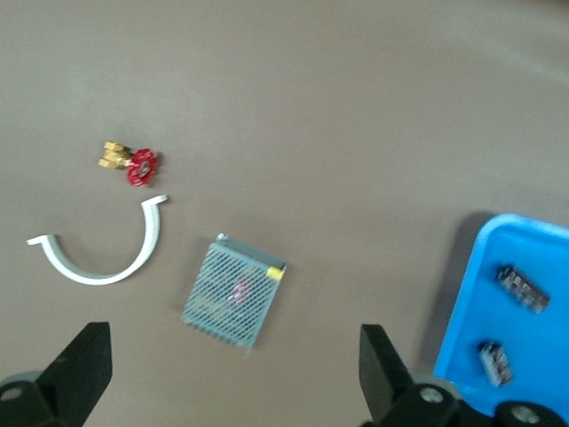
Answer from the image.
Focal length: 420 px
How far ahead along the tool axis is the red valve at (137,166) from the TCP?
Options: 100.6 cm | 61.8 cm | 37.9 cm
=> 37.9 cm
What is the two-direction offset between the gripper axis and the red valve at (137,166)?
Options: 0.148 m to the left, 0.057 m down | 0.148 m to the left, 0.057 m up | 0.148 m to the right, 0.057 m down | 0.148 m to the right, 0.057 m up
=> 0.148 m to the left, 0.057 m up
